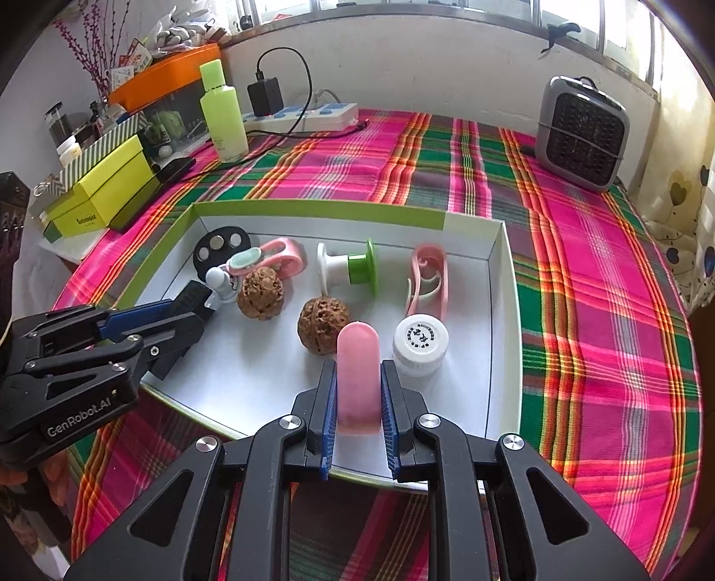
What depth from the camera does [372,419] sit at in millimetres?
100

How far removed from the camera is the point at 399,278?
0.558 feet

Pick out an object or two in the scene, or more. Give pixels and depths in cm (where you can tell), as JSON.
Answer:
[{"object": "pink rounded bar", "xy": [358, 376], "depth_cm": 10.6}, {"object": "green-white spool", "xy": [353, 268], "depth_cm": 14.6}, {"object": "small grey fan", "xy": [581, 134]}, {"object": "white cap", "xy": [421, 342], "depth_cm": 12.4}]

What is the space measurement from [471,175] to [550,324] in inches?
6.79

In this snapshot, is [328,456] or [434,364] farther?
[434,364]

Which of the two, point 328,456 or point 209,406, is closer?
point 328,456

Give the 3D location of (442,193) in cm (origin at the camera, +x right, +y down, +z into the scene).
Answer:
(7.7, -9.4, 22.2)

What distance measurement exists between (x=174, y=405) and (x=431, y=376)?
4.92 inches

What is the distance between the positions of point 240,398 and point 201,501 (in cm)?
9.4

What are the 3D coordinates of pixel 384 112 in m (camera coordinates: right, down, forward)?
(0.048, -0.313, 0.381)

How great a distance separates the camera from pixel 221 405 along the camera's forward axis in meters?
0.132

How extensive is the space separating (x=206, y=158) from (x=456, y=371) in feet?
1.480

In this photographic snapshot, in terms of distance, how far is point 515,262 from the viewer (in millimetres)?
172

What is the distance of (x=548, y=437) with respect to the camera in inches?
4.09

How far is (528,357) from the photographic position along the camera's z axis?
13.1cm

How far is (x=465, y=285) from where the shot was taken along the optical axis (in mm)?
162

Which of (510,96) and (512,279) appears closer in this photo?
(512,279)

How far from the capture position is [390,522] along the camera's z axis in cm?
9.4
